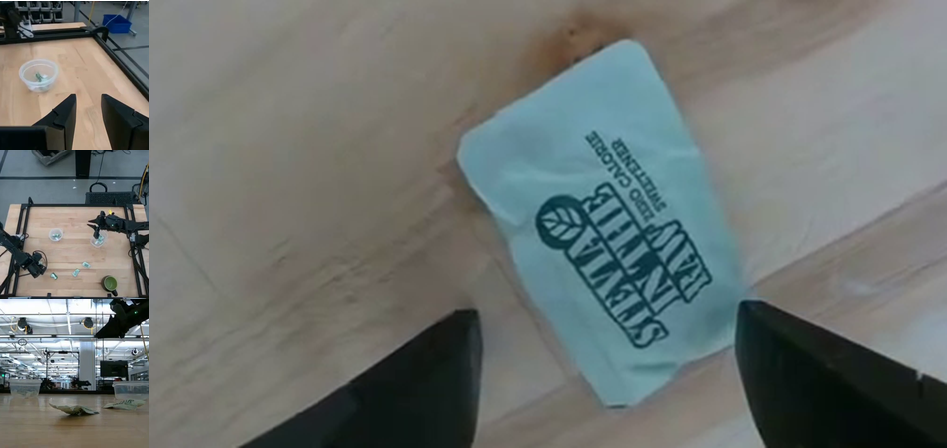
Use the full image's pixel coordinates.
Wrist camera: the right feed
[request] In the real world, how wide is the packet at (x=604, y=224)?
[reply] About 3.3 centimetres, judging by the image.
